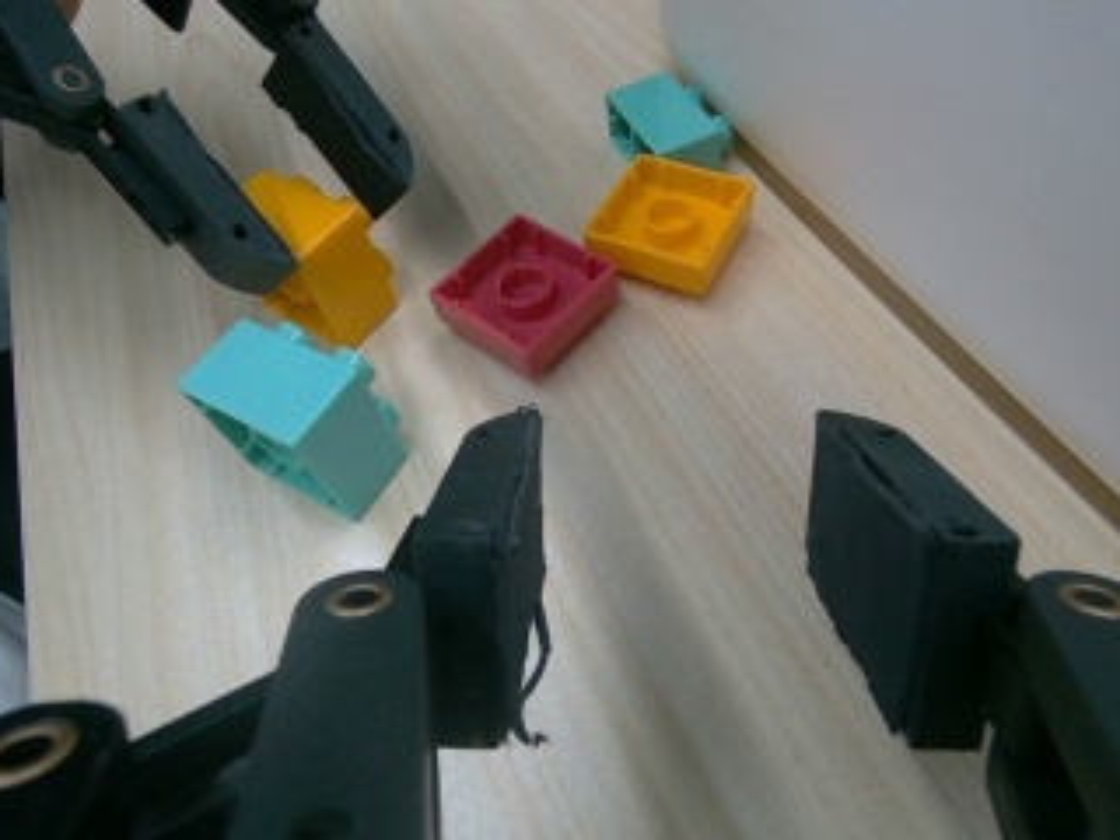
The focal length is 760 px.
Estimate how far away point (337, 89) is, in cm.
16.7
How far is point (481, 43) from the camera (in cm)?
25.7
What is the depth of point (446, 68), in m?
0.251
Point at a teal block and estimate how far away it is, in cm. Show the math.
Pixel: (285, 397)
Edge pixels: (216, 343), (390, 473)
Apparent span = sqrt((390 - 216)**2 + (473 - 343)**2) = 217 px
Actual span ~ 4.2 cm
Distance = focal length * actual span / apparent span = 760 * 4.2 / 217 = 14.7 cm
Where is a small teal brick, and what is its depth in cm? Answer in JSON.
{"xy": [659, 124], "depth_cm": 20.1}
